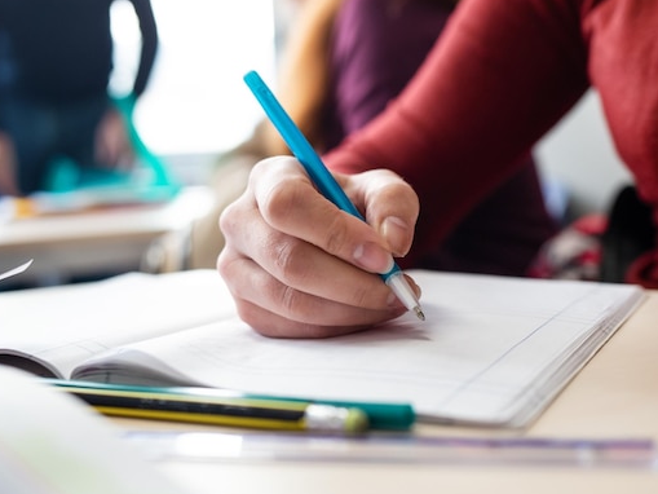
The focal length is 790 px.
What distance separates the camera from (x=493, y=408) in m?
0.30

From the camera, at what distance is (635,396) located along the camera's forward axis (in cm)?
32

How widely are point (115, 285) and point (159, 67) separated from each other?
1.02m

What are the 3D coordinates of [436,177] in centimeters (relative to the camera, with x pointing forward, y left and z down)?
(71, -10, -6)

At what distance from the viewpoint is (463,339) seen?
1.29ft

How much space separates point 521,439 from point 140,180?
1.37 m

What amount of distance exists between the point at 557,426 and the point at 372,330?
148 mm

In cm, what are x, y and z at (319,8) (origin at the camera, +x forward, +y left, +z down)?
(127, 1, -38)

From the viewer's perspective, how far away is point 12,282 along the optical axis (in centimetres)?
115

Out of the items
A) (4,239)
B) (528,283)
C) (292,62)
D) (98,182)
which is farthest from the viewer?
(98,182)

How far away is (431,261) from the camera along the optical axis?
1007 millimetres

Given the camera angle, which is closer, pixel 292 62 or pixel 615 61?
pixel 615 61

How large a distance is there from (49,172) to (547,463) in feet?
4.95

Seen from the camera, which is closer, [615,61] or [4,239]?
[615,61]

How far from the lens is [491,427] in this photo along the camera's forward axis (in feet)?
0.96

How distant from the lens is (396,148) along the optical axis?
70 centimetres

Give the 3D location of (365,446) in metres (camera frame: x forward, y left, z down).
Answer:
(0.28, -0.01, 0.07)

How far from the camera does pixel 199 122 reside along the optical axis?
1879mm

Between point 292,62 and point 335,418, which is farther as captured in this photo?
point 292,62

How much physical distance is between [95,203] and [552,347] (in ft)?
3.61

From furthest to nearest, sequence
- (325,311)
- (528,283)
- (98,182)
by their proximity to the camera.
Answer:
(98,182) > (528,283) > (325,311)

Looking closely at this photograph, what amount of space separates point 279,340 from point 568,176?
1.76m

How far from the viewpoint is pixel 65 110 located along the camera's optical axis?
154 centimetres
